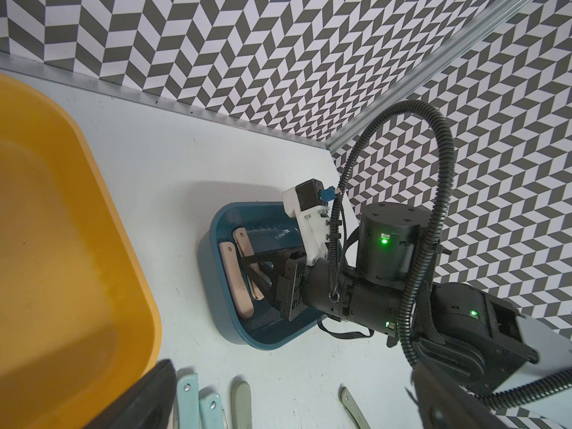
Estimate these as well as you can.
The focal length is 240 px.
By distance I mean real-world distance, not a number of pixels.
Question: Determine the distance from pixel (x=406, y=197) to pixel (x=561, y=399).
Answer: 20 inches

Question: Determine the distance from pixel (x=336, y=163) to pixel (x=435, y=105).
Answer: 11 inches

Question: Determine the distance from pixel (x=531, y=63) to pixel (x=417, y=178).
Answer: 11 inches

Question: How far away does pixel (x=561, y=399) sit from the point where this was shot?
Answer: 7 inches

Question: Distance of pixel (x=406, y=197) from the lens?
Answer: 26 inches

